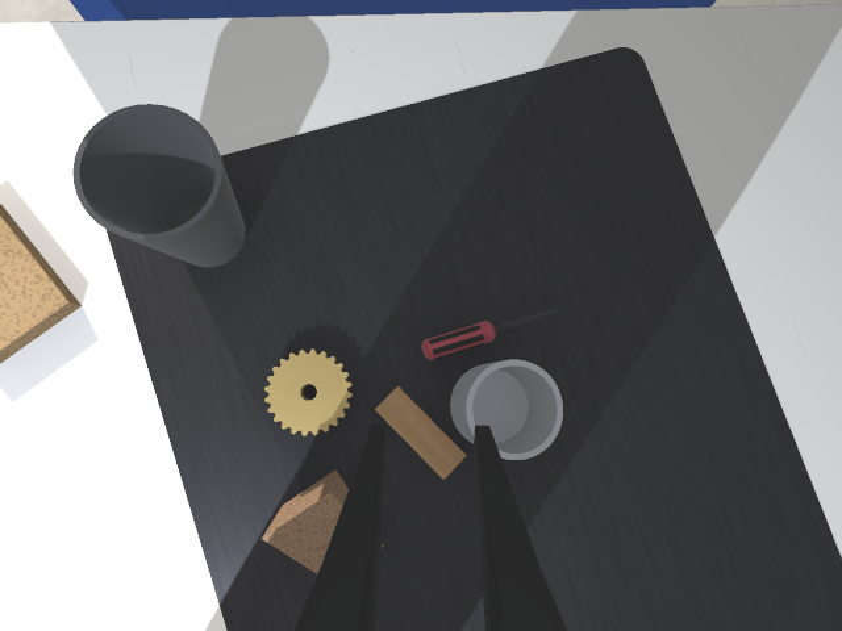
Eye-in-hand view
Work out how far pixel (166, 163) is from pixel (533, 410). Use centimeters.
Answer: 28.0 cm
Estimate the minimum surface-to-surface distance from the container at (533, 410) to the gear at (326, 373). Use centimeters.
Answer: 6.9 cm
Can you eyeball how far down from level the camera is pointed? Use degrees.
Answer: 80°
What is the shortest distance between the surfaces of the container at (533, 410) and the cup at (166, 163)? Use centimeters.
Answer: 17.1 cm
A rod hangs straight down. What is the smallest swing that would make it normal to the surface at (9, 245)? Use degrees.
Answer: 0°
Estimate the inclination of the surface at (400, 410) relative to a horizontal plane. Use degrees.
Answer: 0°
